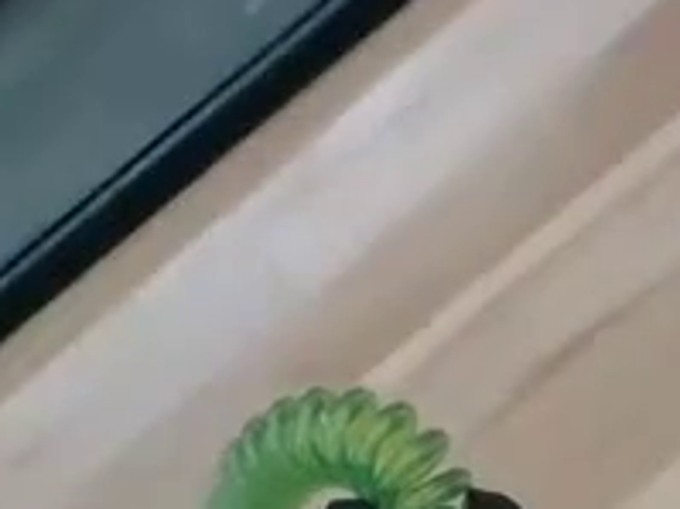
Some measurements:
The image puts the spot at pixel [575, 213] at a depth of 14.7 inches.
Measured from the camera, the spot at pixel [87, 32] is 94.8 inches away.
The camera is separated from the spot at pixel [360, 281] by 15.5 inches.
Depth-wise, of the spot at pixel [445, 391] and the spot at pixel [63, 394], the nearer is the spot at pixel [445, 391].
The range from the camera to the spot at pixel [463, 162] is 16.2 inches.
Seen from the camera, the spot at pixel [401, 165] lies at a depth of 16.8 inches.
Going straight from the spot at pixel [575, 213] to the spot at pixel [463, 162] covers 2.1 inches.
